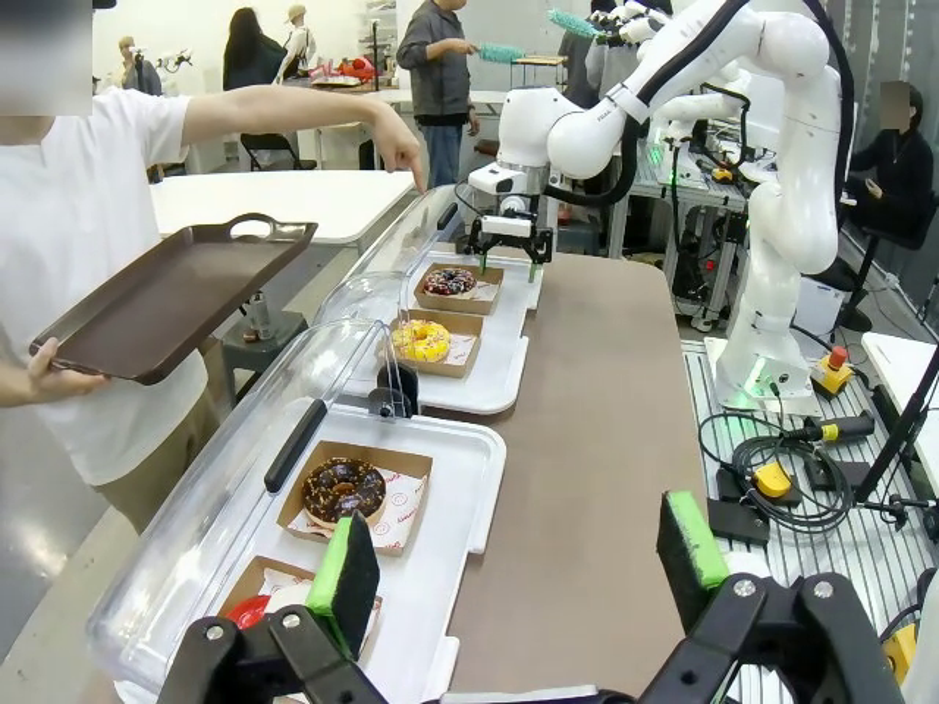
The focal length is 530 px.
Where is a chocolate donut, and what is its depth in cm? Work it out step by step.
Location: (445, 282)
Endpoints: (424, 282), (476, 282)
Size in the image = 476 - 424 = 52 px
Physical size ≈ 9.3 cm
Depth = focal length · physical size / size in the image = 530 · 9.3 / 52 = 94.8 cm
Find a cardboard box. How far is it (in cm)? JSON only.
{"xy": [493, 277], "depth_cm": 99.2}
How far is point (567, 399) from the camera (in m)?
0.73
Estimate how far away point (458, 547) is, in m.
0.53
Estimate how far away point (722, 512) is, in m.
0.72
